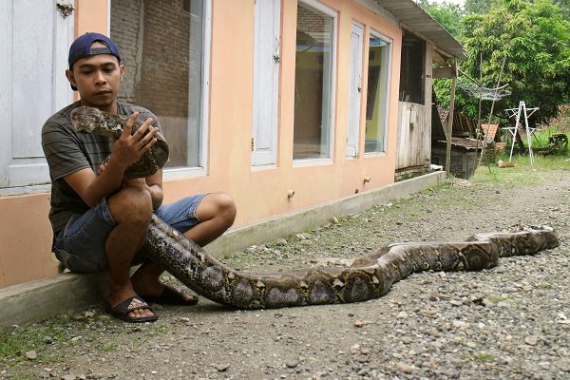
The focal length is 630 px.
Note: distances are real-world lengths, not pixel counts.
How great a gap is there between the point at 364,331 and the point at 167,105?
3202 mm

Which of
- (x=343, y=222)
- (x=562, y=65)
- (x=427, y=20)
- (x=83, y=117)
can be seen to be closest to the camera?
(x=83, y=117)

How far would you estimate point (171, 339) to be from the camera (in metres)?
3.70

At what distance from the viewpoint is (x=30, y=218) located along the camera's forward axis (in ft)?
14.3

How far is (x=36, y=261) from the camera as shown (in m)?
4.41

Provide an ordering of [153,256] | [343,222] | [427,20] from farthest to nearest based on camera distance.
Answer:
[427,20], [343,222], [153,256]

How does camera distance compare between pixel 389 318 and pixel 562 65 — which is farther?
pixel 562 65

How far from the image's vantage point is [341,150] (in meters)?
10.2

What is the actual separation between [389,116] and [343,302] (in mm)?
8784

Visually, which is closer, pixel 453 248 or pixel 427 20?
pixel 453 248

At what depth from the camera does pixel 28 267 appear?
14.2 ft

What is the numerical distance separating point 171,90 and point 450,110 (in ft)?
40.9

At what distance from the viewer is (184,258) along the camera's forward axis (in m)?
4.11

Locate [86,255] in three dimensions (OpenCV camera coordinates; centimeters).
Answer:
(-123, 41, 395)

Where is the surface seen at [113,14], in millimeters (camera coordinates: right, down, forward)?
(-1416, -1447, 5230)

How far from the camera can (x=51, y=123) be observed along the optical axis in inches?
148

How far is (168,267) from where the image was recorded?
13.5 ft

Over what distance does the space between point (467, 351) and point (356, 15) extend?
25.8ft

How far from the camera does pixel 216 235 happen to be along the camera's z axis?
4461 millimetres

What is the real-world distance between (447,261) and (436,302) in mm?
1328

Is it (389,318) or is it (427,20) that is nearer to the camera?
(389,318)

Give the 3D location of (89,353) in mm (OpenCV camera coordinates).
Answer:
(-1065, 894, 3455)

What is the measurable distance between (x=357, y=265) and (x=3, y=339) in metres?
2.70
